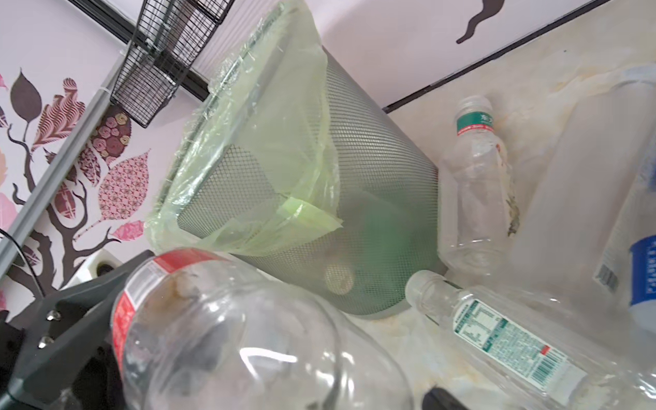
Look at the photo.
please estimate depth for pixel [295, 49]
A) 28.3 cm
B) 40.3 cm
A
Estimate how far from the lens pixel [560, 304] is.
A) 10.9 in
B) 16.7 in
A
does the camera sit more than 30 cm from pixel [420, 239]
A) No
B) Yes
B
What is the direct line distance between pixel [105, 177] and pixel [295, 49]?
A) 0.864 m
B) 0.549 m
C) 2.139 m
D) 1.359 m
B
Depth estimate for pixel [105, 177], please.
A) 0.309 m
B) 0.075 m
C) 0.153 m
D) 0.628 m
D
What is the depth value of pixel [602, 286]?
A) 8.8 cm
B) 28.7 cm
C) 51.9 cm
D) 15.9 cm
B
